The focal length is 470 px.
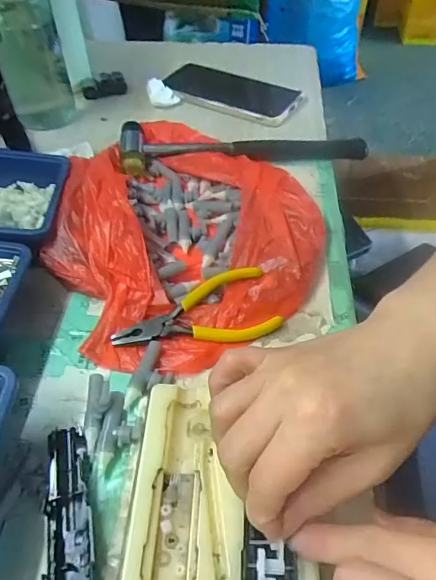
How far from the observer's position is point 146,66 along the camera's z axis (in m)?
0.691

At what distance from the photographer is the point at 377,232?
789mm

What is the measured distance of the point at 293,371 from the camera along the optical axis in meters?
0.205

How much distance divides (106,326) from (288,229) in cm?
15.5

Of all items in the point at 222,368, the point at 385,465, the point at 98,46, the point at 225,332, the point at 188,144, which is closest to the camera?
the point at 385,465

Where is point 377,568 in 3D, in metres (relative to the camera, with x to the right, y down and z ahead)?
(0.063, 0.110, 0.184)

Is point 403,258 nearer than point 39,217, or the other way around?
point 39,217

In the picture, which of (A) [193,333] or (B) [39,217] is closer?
(A) [193,333]

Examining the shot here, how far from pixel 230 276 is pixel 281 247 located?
0.050 m

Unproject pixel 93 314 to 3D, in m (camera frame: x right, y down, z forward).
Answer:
(-0.090, 0.018, 0.335)

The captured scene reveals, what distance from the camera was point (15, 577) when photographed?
0.227 meters

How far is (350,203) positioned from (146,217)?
0.722 metres

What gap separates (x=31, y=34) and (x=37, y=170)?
0.503ft

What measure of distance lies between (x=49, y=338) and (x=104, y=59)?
0.515 metres

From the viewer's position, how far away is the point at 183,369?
300mm

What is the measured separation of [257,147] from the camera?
447 mm

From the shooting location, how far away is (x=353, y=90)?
2014mm

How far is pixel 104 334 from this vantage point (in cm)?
31.8

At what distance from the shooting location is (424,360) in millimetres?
207

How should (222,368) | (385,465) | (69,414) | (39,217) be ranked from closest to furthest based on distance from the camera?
(385,465), (222,368), (69,414), (39,217)

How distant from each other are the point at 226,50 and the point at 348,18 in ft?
4.882

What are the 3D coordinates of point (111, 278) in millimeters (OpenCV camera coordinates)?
(-74, -8, 323)

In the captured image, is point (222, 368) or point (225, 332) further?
point (225, 332)
